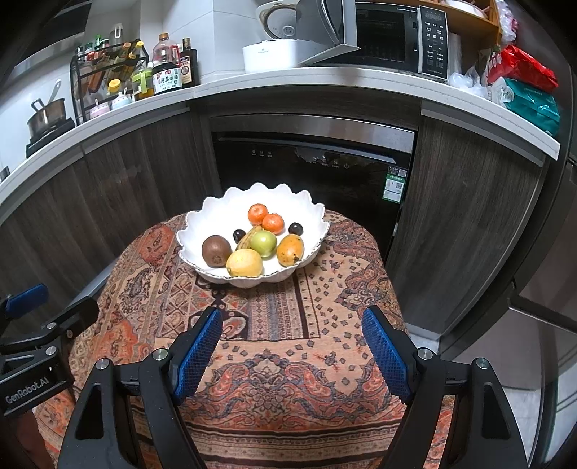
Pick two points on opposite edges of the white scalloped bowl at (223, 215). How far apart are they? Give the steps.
Real size ≈ 27.1 cm
Opposite edges: (180, 250), (324, 220)
Size in pixels = √((324 − 180)² + (250 − 220)²) = 147 px
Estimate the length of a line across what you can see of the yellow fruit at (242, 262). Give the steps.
Real size ≈ 5.7 cm
Opposite edges: (226, 262), (262, 262)
Size in pixels = 262 − 226 = 36 px
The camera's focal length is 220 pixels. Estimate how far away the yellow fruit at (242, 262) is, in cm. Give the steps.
Distance from the camera = focal length × real size / size in pixels = 220 × 5.7 / 36 = 34.8 cm
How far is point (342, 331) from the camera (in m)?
0.301
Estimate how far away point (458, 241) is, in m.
0.441
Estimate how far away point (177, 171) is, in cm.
61.9
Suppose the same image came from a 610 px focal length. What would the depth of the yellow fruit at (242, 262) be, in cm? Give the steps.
Distance from the camera = focal length × real size / size in pixels = 610 × 5.7 / 36 = 96.6 cm
